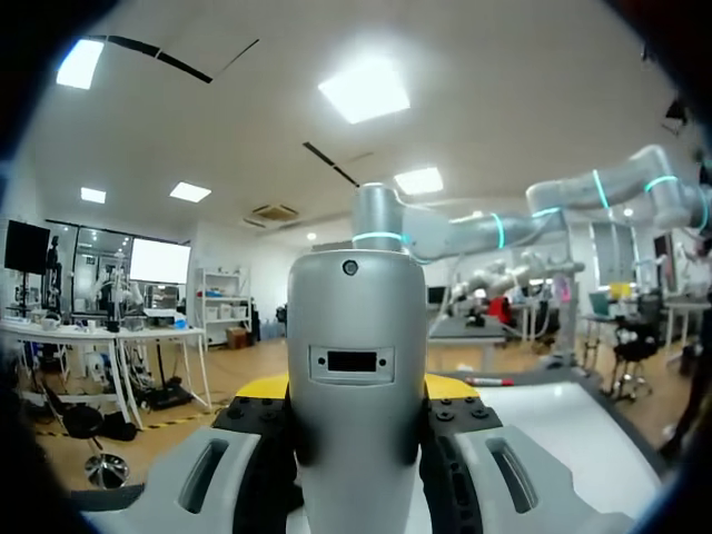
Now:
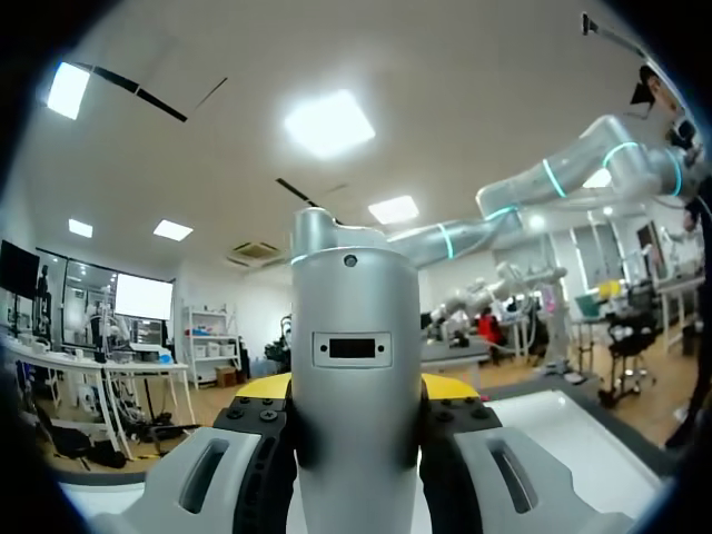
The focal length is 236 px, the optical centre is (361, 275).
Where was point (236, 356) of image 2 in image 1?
[247, 318]
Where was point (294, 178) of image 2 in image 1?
[321, 143]
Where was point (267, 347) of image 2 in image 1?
[278, 310]
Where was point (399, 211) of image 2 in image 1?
[425, 184]
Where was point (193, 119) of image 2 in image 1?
[218, 81]
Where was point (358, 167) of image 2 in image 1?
[388, 136]
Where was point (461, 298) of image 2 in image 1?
[485, 279]
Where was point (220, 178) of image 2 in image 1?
[244, 140]
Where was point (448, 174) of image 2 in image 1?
[477, 152]
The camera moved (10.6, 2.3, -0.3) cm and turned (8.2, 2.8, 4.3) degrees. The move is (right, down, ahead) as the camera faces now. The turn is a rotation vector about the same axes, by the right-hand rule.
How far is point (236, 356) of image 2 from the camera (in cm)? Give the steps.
Match in image 1: (247, 318)
Lens distortion: too large to triangulate
Depth by eye ~ 426.1 cm
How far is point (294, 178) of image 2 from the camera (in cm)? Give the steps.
Match in image 1: (321, 143)
Lens distortion: too large to triangulate
Depth by eye ~ 242.5 cm
